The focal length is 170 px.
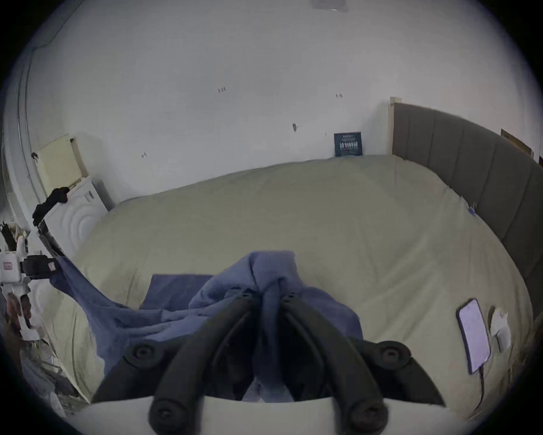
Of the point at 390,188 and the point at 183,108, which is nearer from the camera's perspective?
the point at 390,188

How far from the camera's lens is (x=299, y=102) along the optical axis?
2.395ft

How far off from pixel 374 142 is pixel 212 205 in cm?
97.9

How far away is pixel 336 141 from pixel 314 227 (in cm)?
66.9

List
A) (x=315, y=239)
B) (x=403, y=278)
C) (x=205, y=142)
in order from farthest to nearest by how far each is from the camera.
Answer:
(x=205, y=142)
(x=315, y=239)
(x=403, y=278)

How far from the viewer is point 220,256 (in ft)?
1.350

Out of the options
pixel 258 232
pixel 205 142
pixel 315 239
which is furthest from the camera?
pixel 205 142

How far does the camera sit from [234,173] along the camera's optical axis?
0.886m

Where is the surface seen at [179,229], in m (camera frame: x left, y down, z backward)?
(0.330, 0.044, -0.542)

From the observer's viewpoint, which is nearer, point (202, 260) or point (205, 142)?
point (202, 260)

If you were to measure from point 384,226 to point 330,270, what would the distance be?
0.202 metres

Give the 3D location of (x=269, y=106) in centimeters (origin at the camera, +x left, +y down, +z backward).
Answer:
(1.1, -57.2, -74.6)

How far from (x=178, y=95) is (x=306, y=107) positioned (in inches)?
28.06

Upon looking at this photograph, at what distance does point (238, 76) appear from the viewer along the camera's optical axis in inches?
25.25

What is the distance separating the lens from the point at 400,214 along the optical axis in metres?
0.391

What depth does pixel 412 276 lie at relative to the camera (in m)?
0.255

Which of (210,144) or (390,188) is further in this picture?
(210,144)

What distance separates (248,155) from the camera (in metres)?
0.898

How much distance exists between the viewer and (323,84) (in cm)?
66.5

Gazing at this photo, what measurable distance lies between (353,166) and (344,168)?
49mm

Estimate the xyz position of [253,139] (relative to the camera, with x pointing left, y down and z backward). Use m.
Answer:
(0.100, -0.424, -0.849)

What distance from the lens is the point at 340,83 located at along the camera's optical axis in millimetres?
652

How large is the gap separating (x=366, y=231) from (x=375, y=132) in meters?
0.786
